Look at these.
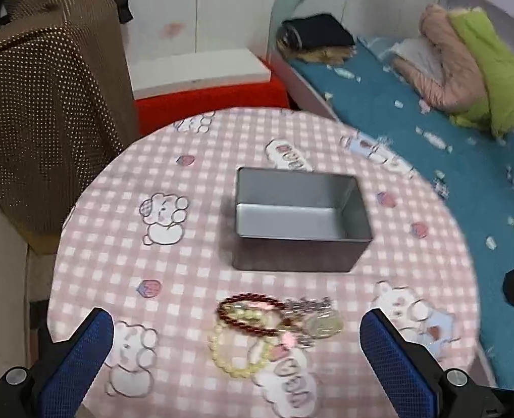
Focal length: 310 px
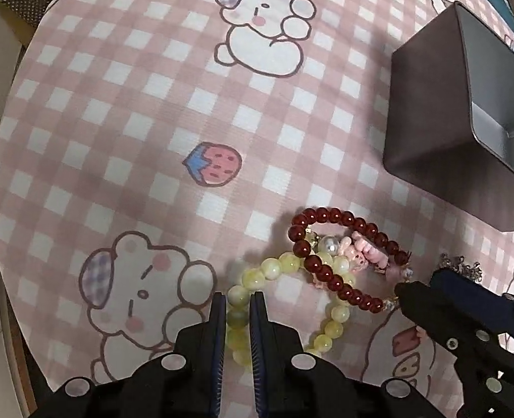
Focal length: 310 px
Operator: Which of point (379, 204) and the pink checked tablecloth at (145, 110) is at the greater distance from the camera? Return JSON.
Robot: {"estimate": "point (379, 204)"}
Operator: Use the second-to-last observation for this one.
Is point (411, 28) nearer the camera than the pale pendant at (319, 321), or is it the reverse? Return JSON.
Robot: {"estimate": "pale pendant at (319, 321)"}
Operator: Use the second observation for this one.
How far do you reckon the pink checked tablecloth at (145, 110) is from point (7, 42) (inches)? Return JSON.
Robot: {"estimate_in": 36.3}
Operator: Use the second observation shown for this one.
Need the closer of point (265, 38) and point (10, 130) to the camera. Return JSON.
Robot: {"estimate": "point (10, 130)"}
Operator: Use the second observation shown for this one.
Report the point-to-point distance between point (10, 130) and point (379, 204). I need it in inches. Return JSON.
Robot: {"estimate_in": 8.1}
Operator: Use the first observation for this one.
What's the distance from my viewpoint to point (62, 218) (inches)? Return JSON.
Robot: {"estimate_in": 34.1}
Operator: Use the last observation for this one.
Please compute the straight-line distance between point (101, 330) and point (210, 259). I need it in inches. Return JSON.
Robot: {"estimate_in": 2.5}
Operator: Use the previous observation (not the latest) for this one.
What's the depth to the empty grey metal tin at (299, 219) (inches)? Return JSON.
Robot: {"estimate_in": 15.4}
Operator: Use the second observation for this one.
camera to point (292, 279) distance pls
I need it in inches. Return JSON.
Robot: {"estimate_in": 5.8}
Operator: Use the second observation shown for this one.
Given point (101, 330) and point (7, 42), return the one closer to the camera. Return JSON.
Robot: {"estimate": "point (101, 330)"}
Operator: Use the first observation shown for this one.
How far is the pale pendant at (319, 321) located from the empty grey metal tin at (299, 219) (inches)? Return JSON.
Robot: {"estimate_in": 5.3}
